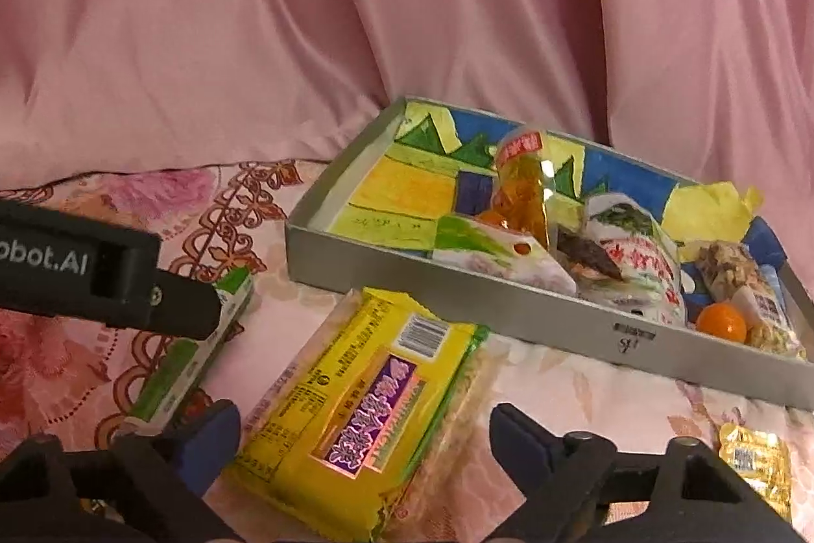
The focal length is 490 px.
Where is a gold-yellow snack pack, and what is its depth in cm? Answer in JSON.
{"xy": [336, 449], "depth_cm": 15.3}
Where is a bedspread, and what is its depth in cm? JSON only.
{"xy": [15, 375], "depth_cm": 18.2}
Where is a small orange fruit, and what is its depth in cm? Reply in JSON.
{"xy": [722, 320], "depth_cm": 23.0}
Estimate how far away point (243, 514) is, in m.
0.157
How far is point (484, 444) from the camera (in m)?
0.188
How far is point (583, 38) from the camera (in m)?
0.388
